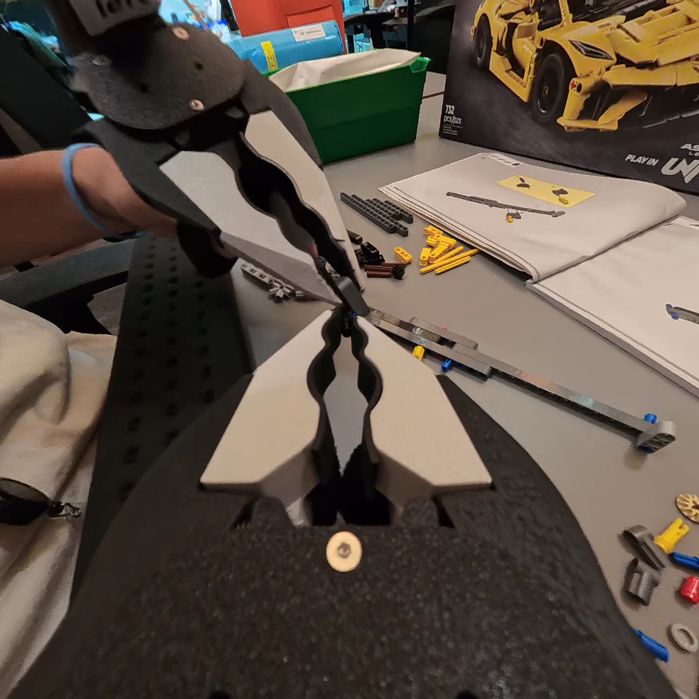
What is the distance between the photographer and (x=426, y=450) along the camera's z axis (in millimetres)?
71

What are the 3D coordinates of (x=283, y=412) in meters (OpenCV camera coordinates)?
(-0.018, 0.018, 0.082)

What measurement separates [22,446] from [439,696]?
0.24 m

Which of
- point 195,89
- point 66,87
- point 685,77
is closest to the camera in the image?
point 195,89

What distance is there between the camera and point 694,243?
0.26 metres

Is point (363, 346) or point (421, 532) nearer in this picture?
point (421, 532)

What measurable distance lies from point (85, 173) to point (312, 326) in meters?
0.21

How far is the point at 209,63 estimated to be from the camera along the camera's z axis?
0.14 meters

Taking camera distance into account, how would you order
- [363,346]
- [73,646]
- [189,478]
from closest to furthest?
1. [73,646]
2. [189,478]
3. [363,346]

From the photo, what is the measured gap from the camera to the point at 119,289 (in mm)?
1252

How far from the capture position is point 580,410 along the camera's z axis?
18.0 centimetres

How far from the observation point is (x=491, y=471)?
66mm

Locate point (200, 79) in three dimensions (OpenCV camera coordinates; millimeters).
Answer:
(-72, -130, 142)

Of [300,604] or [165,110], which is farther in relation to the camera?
[165,110]

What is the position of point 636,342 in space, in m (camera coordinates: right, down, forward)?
(0.198, -0.005, 0.202)

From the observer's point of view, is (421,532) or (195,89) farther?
(195,89)

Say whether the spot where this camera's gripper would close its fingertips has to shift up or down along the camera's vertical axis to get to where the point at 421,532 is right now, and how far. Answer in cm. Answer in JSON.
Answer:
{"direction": "down", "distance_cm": 4.8}

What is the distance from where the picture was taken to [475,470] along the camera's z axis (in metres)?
0.07

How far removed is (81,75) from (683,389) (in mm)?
361

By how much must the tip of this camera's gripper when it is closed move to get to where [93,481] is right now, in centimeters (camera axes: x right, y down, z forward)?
(-14.4, 9.0, 1.3)

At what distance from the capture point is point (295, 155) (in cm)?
14.9

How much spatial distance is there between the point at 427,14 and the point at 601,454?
1245 millimetres

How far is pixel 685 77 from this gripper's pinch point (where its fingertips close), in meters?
0.43

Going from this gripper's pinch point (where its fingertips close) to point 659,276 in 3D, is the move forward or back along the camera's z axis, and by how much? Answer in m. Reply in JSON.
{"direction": "forward", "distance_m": 0.087}

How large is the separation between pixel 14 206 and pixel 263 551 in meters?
0.32

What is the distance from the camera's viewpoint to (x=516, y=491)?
0.205ft

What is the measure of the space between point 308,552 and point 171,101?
0.19 m
